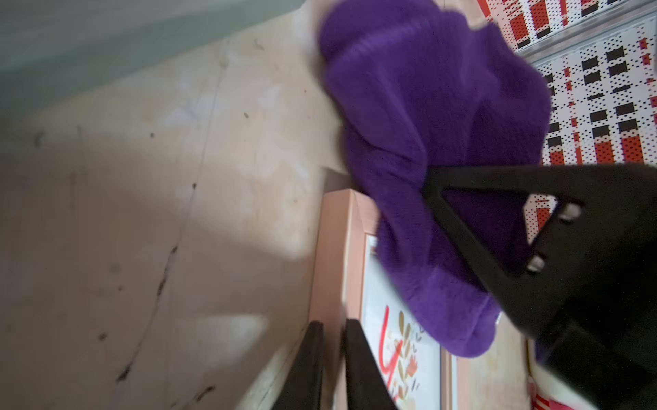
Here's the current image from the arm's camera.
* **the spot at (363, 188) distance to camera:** 13.2 centimeters
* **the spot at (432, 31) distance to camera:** 10.9 centimeters
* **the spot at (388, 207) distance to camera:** 11.6 centimeters
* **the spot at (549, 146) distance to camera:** 54.1 centimeters
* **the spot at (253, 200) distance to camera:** 9.1 centimeters
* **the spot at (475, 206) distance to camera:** 11.6 centimeters
